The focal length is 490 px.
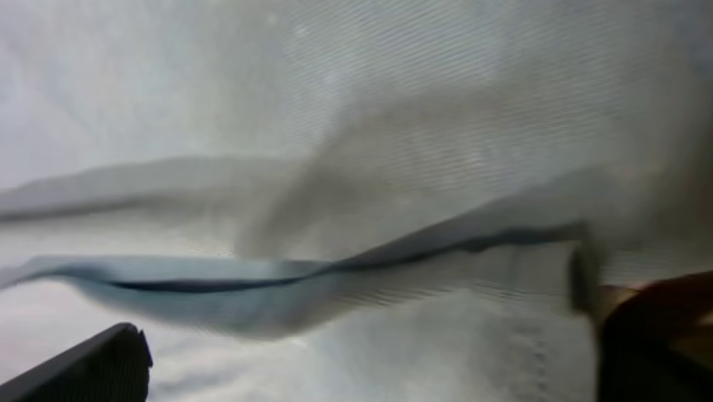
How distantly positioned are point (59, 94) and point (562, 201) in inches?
6.21

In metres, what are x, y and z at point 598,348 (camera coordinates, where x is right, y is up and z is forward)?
(0.047, -0.029, 0.095)

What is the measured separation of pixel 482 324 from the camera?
10.7 cm

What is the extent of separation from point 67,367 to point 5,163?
174mm

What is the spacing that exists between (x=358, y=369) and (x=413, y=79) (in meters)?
0.086

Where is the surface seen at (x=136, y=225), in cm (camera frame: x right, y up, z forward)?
(-7.6, -0.8, 17.3)

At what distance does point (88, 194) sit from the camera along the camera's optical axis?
18.2 centimetres

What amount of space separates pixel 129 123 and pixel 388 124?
3.52 inches

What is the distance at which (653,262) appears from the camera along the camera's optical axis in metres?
0.083

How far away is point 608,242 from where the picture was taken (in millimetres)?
86

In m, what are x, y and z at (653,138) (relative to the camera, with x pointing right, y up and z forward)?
(0.047, 0.010, 0.074)

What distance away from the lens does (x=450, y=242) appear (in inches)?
4.15

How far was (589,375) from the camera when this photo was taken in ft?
0.320

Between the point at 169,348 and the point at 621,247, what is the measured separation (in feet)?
0.552

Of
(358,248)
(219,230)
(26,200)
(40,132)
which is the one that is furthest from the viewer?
(26,200)

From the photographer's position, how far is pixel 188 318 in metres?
0.179

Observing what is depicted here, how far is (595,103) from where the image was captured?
7.6cm

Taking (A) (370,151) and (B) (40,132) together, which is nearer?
(A) (370,151)

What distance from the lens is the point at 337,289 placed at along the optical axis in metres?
0.131

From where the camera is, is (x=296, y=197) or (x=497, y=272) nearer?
(x=497, y=272)

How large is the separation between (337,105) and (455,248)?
0.131 feet

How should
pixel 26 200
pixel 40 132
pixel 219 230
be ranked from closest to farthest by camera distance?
pixel 219 230
pixel 40 132
pixel 26 200

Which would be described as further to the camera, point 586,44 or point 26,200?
point 26,200
